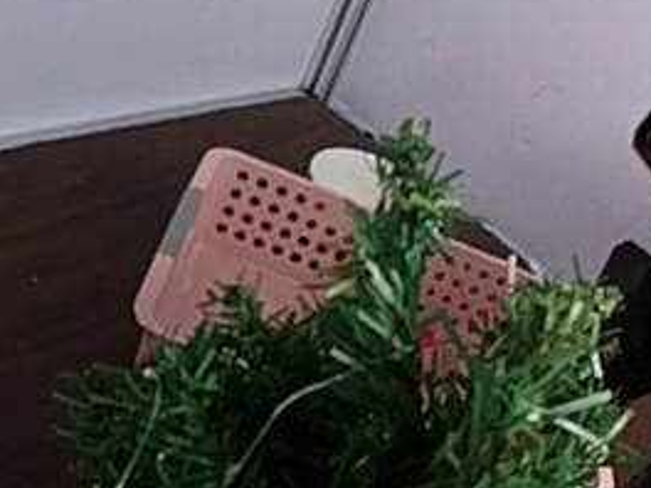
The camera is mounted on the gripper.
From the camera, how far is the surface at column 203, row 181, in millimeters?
Roughly 544 mm.
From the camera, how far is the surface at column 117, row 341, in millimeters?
Roughly 511 mm.
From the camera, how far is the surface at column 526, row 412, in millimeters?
Roughly 141 mm.
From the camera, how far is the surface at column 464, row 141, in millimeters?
Roughly 898 mm.
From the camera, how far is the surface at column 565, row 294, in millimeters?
Roughly 158 mm.
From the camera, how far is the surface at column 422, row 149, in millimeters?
Roughly 193 mm.
